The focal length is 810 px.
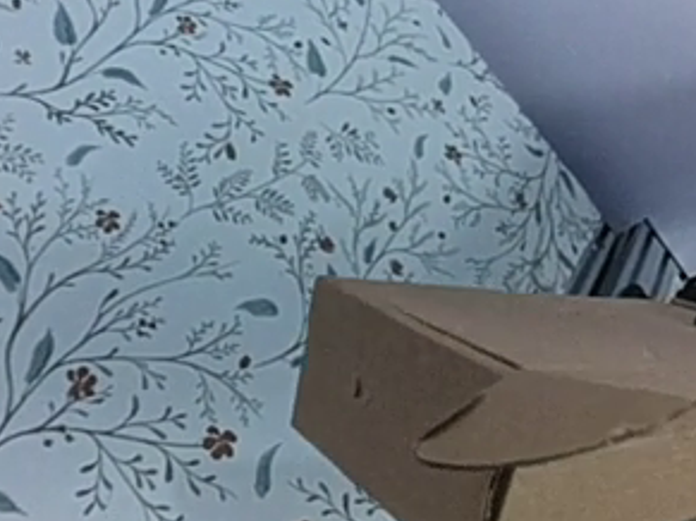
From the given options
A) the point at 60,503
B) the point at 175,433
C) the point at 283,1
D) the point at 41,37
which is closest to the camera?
the point at 60,503

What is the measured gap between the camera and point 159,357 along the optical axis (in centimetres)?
38.7

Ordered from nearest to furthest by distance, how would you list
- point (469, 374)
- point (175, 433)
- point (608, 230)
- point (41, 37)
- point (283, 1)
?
1. point (469, 374)
2. point (175, 433)
3. point (41, 37)
4. point (283, 1)
5. point (608, 230)

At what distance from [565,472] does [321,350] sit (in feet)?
0.284

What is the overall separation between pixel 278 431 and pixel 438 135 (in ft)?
1.001

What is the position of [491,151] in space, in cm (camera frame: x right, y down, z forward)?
(12.0, -9.0, 66.8)

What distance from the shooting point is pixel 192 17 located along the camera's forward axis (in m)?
0.506

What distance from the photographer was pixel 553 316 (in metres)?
0.250

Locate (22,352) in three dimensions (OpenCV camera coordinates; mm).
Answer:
(-143, 43, 341)

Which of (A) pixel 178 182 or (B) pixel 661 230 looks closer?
(A) pixel 178 182

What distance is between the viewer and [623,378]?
0.192m

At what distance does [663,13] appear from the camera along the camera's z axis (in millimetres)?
677

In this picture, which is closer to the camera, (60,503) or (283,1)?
(60,503)

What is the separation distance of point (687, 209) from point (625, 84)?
13.9 cm

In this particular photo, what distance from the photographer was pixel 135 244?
0.405 m

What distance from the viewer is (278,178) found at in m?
0.492

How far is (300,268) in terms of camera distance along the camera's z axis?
0.471 m

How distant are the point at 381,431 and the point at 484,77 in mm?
563

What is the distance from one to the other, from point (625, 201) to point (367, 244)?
375 millimetres

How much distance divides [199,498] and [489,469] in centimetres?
22.3

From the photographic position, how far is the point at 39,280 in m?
0.362

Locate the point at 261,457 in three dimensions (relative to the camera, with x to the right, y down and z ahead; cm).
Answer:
(-4.3, 9.9, 39.9)
